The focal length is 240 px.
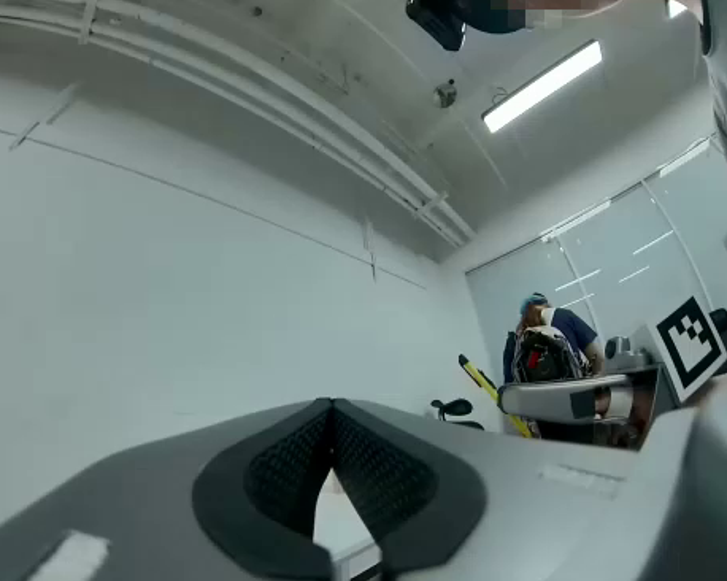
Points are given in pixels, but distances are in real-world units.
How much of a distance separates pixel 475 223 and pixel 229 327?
2.735 meters

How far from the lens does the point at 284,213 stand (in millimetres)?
1424

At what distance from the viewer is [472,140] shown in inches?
94.33

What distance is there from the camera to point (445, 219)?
2372 mm

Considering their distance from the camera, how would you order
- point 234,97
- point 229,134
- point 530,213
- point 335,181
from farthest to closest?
1. point 530,213
2. point 335,181
3. point 229,134
4. point 234,97

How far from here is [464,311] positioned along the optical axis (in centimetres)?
252.7

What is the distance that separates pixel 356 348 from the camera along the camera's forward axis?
4.686 feet

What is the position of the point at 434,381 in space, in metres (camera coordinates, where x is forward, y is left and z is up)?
(1.908, -0.593, -0.748)

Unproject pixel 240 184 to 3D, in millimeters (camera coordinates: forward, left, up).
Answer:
(1242, 721, 642)

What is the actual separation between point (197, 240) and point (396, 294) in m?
1.480

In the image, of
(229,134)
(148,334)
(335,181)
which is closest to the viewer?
(148,334)

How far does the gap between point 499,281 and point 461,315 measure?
0.524 metres

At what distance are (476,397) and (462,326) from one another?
776mm

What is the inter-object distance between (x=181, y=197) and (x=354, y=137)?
3.688ft

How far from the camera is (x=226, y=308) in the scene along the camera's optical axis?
37.18 inches

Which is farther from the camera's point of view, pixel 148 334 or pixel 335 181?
pixel 335 181

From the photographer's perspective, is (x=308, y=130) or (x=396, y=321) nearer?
(x=308, y=130)

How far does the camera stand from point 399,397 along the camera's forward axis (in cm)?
154.2

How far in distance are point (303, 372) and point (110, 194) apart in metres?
1.251

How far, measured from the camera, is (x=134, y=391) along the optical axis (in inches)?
22.39

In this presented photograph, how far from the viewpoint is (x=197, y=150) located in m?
1.092

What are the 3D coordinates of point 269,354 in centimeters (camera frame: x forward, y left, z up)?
(101.8, 42.7, -29.8)

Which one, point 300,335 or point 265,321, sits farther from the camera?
point 300,335
